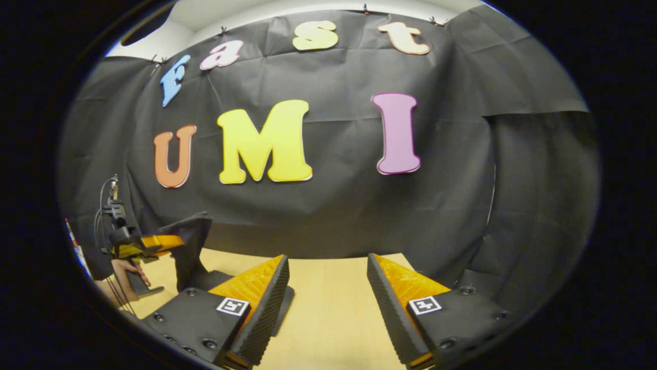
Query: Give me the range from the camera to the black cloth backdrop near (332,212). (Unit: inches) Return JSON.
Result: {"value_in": 24.2}
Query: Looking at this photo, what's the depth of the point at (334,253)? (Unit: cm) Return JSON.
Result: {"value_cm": 67.7}
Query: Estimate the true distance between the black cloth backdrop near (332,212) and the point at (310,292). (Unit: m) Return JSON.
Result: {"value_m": 0.310}
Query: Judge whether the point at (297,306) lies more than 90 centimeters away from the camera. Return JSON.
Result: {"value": false}
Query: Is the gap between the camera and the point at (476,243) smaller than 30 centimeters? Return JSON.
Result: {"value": false}
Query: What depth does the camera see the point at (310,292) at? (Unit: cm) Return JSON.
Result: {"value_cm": 47.3}
